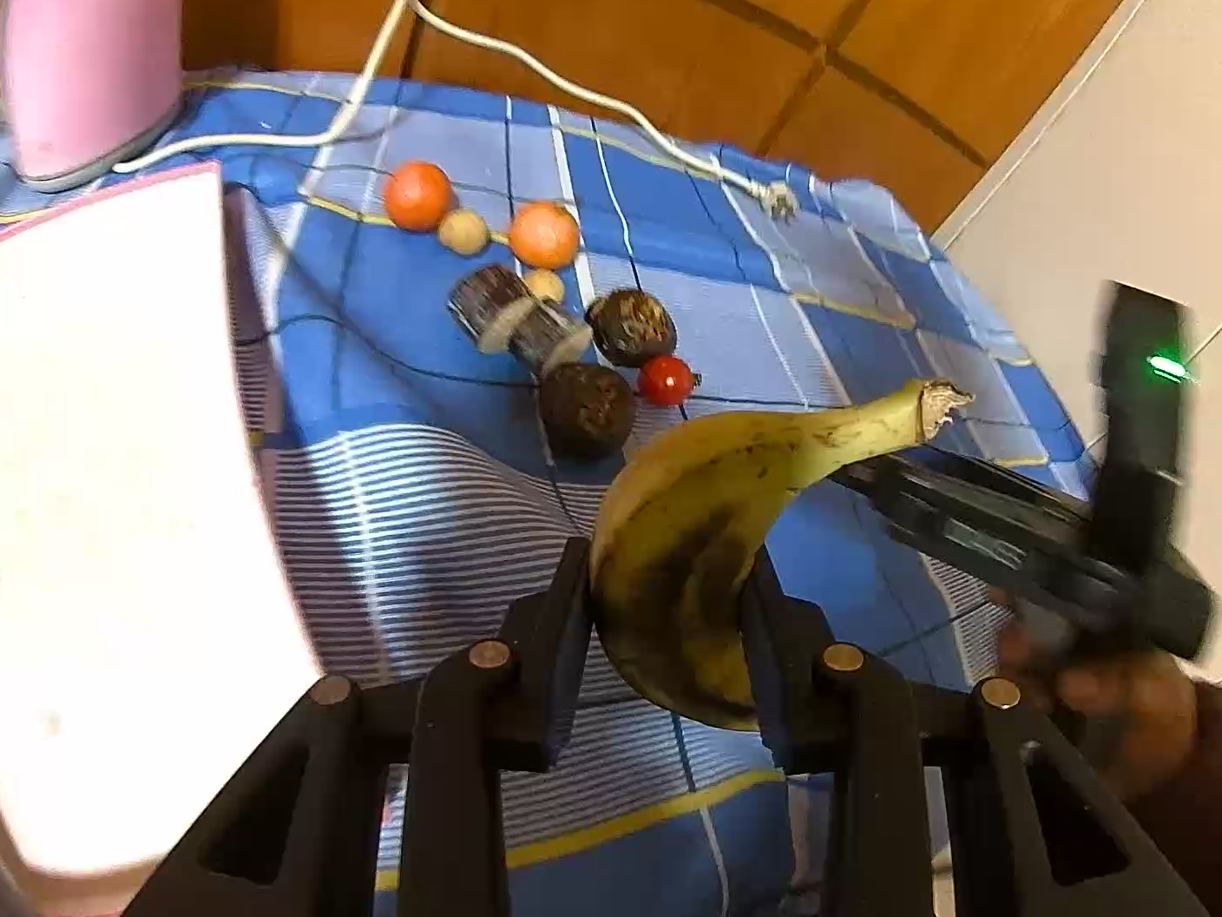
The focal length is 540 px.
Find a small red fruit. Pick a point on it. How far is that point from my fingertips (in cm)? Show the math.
Where the fingertips would meet: pixel (662, 551), depth ≈ 13.1 cm
Small red fruit: pixel (665, 381), depth ≈ 25.4 cm
Forward = object depth − fingertip depth = 25.4 − 13.1 = 12.3 cm
Right of the fingertips ≈ 0.1 cm
Down from the fingertips ≈ -4.9 cm
Distance = √(forward² + right² + down²) = √(12.3² + 0.1² + (-4.9)²) = 13.2 cm
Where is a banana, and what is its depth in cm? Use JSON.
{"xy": [684, 522], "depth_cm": 9.1}
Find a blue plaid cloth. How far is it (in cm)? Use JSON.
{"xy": [418, 498], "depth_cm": 15.7}
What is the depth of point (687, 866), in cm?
13.4
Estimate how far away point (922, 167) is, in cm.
62.1
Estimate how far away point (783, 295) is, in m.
0.391
